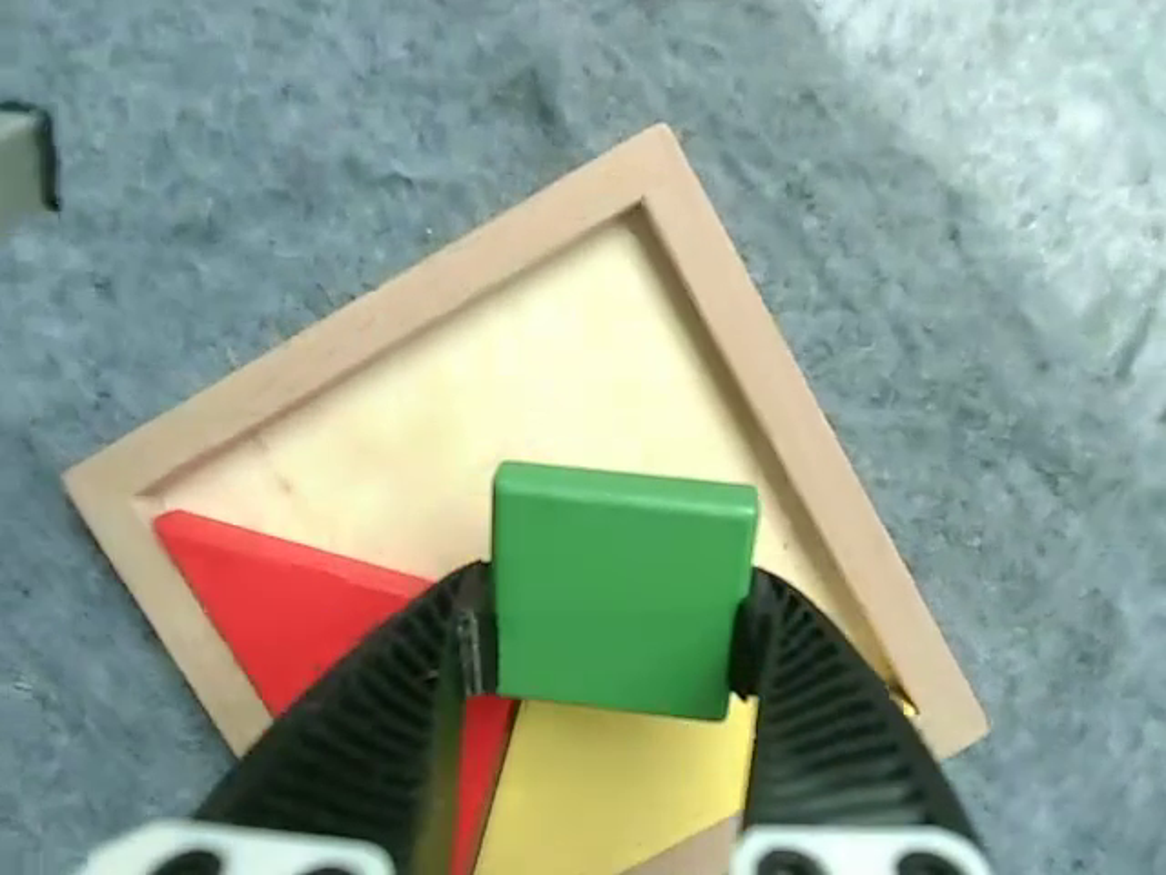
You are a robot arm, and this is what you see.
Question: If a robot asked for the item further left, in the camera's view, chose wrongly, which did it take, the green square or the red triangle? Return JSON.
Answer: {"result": "the green square"}

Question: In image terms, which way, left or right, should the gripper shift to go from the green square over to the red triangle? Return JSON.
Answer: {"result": "left"}

